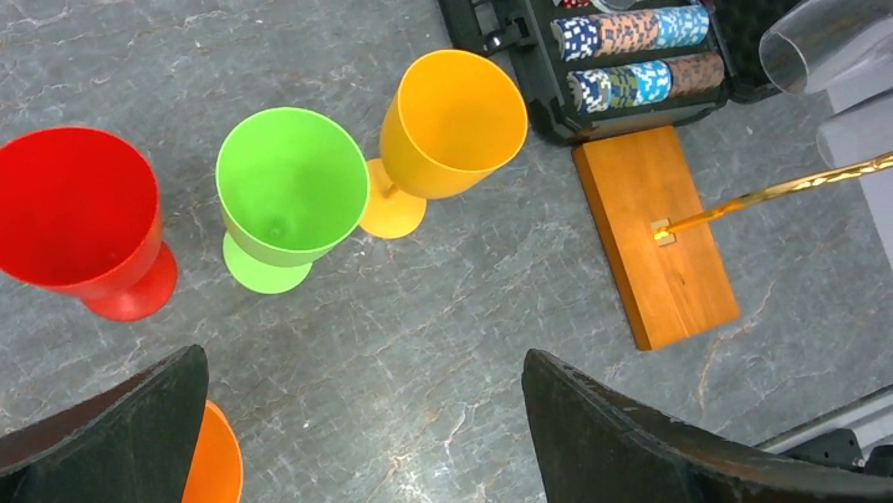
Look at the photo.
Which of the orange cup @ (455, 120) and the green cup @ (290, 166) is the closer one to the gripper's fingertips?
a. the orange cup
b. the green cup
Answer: b
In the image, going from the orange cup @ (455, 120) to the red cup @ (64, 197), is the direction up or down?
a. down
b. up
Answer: a
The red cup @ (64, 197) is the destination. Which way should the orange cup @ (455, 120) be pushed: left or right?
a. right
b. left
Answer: b
